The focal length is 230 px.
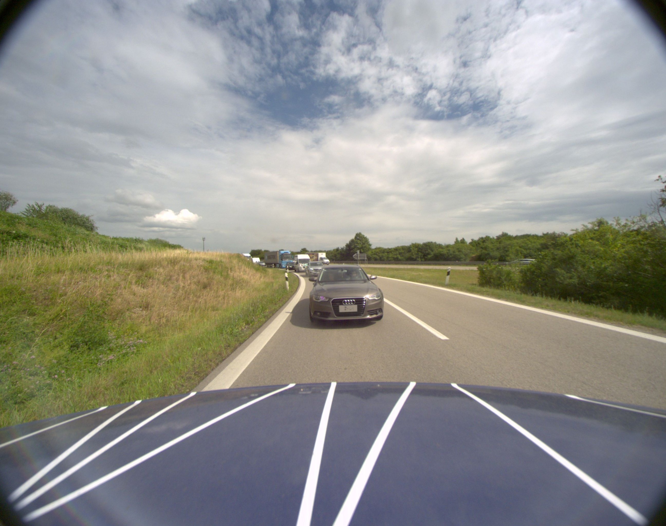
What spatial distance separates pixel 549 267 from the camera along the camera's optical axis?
11.1 metres

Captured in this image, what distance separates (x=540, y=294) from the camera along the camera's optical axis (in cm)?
1361

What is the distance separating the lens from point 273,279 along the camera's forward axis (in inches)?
995

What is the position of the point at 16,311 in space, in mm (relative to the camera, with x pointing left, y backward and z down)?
(6521, -4799, 946)

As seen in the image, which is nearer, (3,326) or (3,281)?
(3,326)

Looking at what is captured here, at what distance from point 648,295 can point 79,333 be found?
16.9 meters

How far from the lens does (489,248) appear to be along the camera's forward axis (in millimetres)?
58116

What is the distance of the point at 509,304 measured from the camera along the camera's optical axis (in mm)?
8071

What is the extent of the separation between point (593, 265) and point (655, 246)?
3727 mm

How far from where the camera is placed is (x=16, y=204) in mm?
47286

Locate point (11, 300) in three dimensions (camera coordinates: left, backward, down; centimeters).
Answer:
(692, -502, 76)

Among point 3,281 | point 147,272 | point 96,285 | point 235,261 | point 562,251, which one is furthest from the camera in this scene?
point 235,261

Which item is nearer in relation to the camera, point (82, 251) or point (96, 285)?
point (96, 285)

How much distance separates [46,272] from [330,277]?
8637mm

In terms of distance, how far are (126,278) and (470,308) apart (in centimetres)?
1231

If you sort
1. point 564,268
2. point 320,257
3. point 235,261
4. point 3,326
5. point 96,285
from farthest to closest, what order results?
point 320,257
point 235,261
point 564,268
point 96,285
point 3,326

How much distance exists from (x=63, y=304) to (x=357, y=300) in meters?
7.14

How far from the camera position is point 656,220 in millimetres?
7612

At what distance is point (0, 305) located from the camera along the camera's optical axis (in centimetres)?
473

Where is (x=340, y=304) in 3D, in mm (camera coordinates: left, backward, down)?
(-144, -5255, 871)

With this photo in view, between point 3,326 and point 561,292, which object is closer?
point 3,326

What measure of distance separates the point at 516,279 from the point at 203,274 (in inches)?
805

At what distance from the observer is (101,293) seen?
698 centimetres
